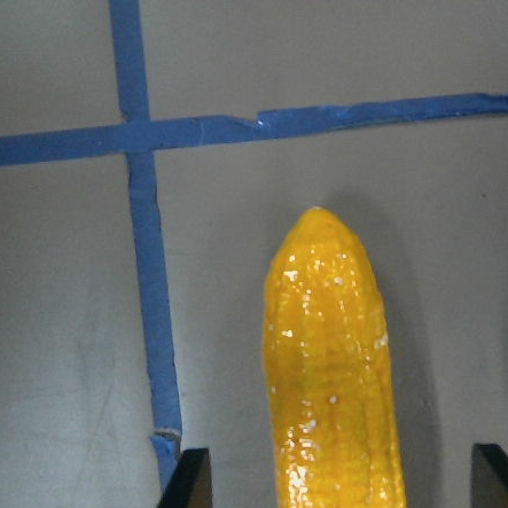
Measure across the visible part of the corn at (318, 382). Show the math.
True span ≈ 3.9 cm
Opposite edges: (266, 387), (392, 376)
Apparent span = sqrt((392 - 266)^2 + (387 - 376)^2) = 126 px
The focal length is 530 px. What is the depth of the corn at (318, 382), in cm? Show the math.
Depth = focal length * true span / apparent span = 530 * 3.9 / 126 = 16.4 cm
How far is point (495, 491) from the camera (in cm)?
13.1
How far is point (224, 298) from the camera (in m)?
0.186
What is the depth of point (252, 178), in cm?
18.2
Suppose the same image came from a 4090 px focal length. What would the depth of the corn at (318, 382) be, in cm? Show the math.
Depth = focal length * true span / apparent span = 4090 * 3.9 / 126 = 126.6 cm
